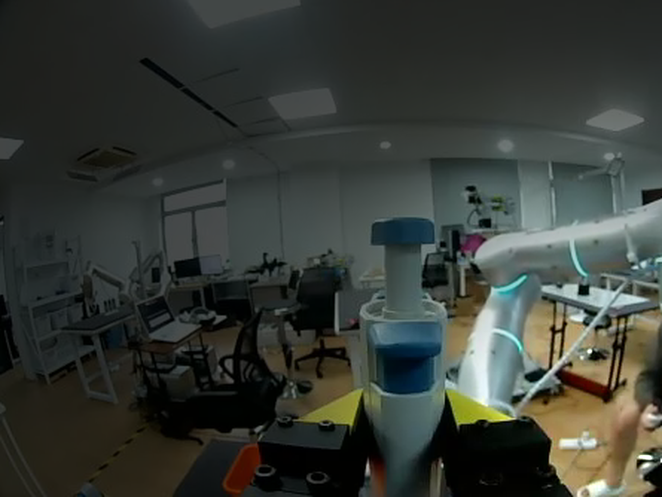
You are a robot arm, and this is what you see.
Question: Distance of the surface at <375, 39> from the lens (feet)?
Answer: 6.2

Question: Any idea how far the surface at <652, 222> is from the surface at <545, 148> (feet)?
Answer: 16.5

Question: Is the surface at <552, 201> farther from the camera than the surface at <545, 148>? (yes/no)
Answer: yes

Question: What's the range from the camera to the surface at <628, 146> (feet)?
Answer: 10.1

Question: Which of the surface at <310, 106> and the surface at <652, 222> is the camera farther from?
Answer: surface at <310, 106>

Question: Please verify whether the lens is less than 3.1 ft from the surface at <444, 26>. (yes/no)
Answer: no

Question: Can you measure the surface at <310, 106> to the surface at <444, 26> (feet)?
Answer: 5.4

